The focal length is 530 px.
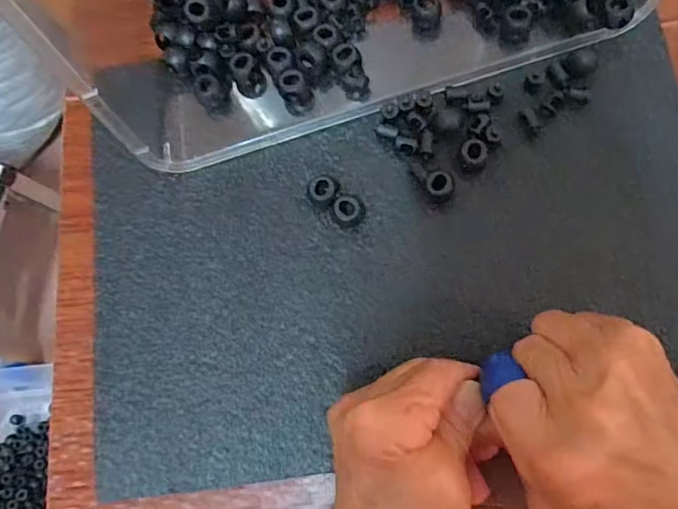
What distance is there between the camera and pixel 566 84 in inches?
11.27

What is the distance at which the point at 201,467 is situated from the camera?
273 millimetres

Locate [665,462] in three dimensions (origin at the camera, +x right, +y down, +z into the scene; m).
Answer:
(0.116, 0.074, 0.181)

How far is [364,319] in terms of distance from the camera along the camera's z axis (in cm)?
28.0

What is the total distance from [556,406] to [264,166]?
201 mm

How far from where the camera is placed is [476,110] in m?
0.289

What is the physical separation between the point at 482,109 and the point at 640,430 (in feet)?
0.593

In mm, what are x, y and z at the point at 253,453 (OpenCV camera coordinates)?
(-43, 102, 272)

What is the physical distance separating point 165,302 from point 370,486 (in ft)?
0.521

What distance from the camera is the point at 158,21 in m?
0.318

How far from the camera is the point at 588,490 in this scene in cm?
17.5

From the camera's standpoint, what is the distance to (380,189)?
29.3 centimetres

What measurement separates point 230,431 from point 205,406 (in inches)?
0.75

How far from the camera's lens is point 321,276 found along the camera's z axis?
288mm

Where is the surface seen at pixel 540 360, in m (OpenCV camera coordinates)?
(0.082, 0.043, 0.212)

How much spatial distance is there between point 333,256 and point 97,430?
15.6 cm

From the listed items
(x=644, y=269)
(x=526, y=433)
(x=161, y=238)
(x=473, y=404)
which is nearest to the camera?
(x=526, y=433)

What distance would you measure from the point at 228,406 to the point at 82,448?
0.087 m

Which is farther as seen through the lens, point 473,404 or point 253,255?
point 253,255

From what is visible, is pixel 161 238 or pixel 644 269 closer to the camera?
pixel 644 269

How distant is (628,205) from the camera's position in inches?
10.90

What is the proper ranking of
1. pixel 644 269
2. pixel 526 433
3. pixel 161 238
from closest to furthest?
pixel 526 433 → pixel 644 269 → pixel 161 238
